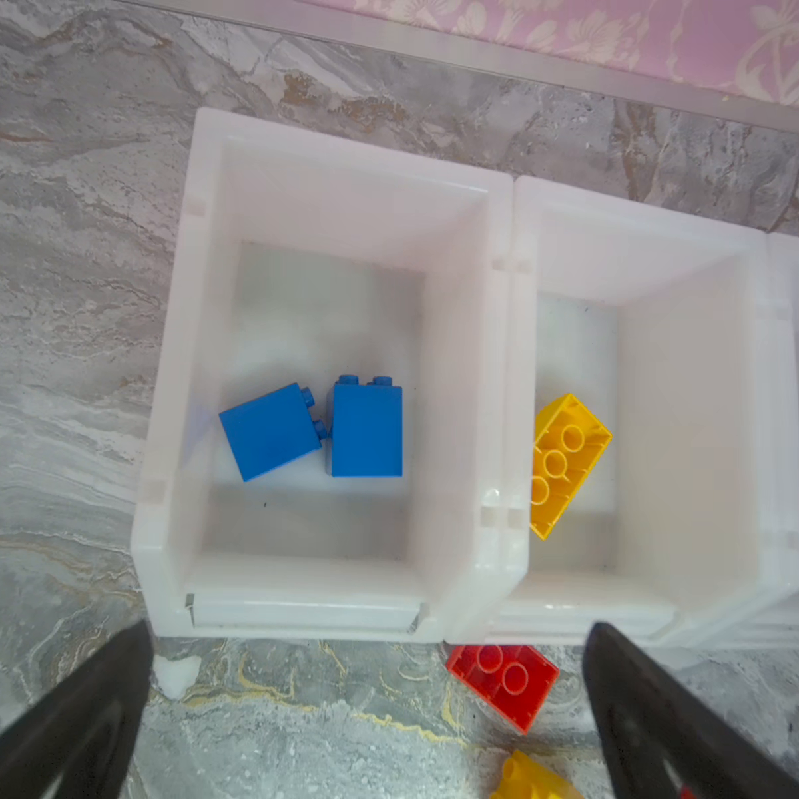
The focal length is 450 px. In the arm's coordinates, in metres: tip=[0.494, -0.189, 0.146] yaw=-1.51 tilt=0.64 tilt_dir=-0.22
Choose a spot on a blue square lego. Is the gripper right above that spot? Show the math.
Blue square lego: pixel (272, 431)
Going straight down, the gripper lands at: (308, 543)
Gap right in the picture ≈ -0.019 m
Gap up in the picture ≈ 0.050 m
Picture right, in the arm's axes = (cos(yaw), sin(yaw)) = (cos(-1.51), sin(-1.51)) = (0.061, -0.998)
Picture up, in the arm's axes = (-sin(yaw), cos(yaw)) = (0.998, 0.061)
Move = gap right × picture right + gap up × picture up = -0.019 × (0.061, -0.998) + 0.050 × (0.998, 0.061) = (0.049, 0.022) m
Target = tip + move = (0.494, -0.189) + (0.049, 0.022) = (0.543, -0.167) m
Distance to move = √(0.049² + 0.022²) = 0.054 m
Lined up (within 0.02 m)? 0.054 ≥ 0.02, so no
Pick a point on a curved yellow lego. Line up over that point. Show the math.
Curved yellow lego: pixel (574, 439)
Going straight down, the gripper lands at: (308, 543)
Gap right in the picture ≈ 0.134 m
Gap up in the picture ≈ 0.048 m
Picture right, in the arm's axes = (cos(yaw), sin(yaw)) = (cos(-1.51), sin(-1.51)) = (0.061, -0.998)
Picture up, in the arm's axes = (-sin(yaw), cos(yaw)) = (0.998, 0.061)
Move = gap right × picture right + gap up × picture up = 0.134 × (0.061, -0.998) + 0.048 × (0.998, 0.061) = (0.056, -0.131) m
Target = tip + move = (0.494, -0.189) + (0.056, -0.131) = (0.550, -0.320) m
Distance to move = √(0.056² + (-0.131)²) = 0.142 m
Lined up already (within 0.02 m)? 0.142 ≥ 0.02, so no
